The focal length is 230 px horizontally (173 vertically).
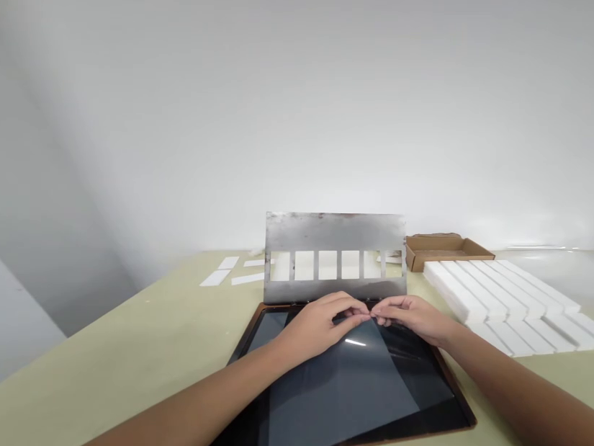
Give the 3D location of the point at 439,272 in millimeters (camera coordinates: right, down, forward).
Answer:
(331, 160, 470)

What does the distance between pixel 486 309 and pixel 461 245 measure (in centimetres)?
41.2

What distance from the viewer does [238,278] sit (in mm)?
631

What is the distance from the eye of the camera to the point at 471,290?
382 millimetres

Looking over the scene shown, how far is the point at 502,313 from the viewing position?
0.318m

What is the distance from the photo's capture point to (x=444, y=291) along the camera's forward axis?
41.9cm

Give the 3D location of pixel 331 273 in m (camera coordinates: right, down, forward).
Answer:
(0.066, 0.136, 0.464)

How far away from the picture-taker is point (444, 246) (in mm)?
657

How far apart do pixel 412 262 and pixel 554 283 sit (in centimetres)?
44.0

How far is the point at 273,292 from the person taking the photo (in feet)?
1.562

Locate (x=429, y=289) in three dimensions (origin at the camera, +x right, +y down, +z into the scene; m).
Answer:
(0.301, 0.211, 0.463)

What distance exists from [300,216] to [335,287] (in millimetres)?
208

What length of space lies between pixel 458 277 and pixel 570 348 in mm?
239

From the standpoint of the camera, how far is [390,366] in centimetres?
28.4

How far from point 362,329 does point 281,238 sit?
269 millimetres

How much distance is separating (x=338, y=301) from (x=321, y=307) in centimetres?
2.6

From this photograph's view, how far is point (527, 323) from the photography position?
296 millimetres

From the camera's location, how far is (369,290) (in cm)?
44.4
